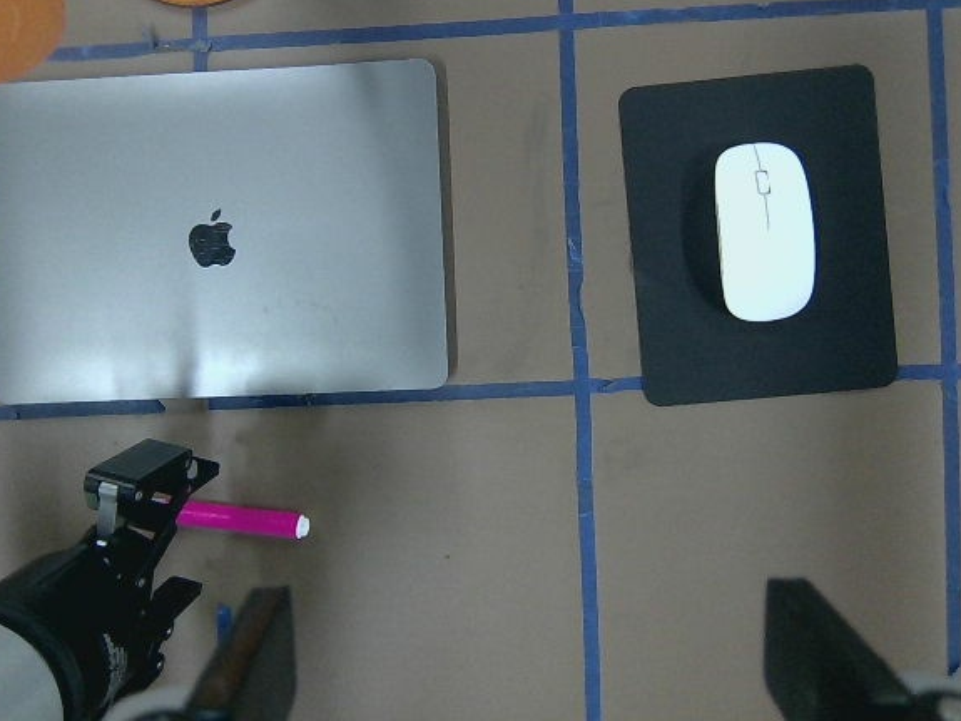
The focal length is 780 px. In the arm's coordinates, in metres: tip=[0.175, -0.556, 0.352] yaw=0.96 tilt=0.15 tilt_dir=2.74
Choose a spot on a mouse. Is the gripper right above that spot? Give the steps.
Mouse: pixel (766, 228)
Where the gripper would land: (507, 433)
Offset right in the image ≈ 0.163 m
Offset up in the image ≈ 0.125 m
Image right, in the arm's axes = (cos(yaw), sin(yaw)) = (cos(0.96), sin(0.96)) = (0.574, 0.819)
Image up, in the arm's axes = (-sin(yaw), cos(yaw)) = (-0.819, 0.574)
Move = offset right × image right + offset up × image up = 0.163 × (0.574, 0.819) + 0.125 × (-0.819, 0.574) = (-0.009, 0.205) m
Target = tip + move = (0.175, -0.556) + (-0.009, 0.205) = (0.166, -0.351) m
Length of the move = √((-0.009)² + 0.205²) = 0.205 m
Lined up (within 0.02 m)? 0.205 ≥ 0.02, so no
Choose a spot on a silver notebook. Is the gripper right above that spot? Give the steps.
Silver notebook: pixel (204, 235)
Where the gripper would land: (507, 433)
Offset right in the image ≈ -0.192 m
Offset up in the image ≈ 0.133 m
Image right, in the arm's axes = (cos(yaw), sin(yaw)) = (cos(0.96), sin(0.96)) = (0.574, 0.819)
Image up, in the arm's axes = (-sin(yaw), cos(yaw)) = (-0.819, 0.574)
Move = offset right × image right + offset up × image up = -0.192 × (0.574, 0.819) + 0.133 × (-0.819, 0.574) = (-0.219, -0.081) m
Target = tip + move = (0.175, -0.556) + (-0.219, -0.081) = (-0.044, -0.637) m
Length of the move = √((-0.219)² + (-0.081)²) = 0.233 m
Lined up (within 0.02 m)? 0.233 ≥ 0.02, so no
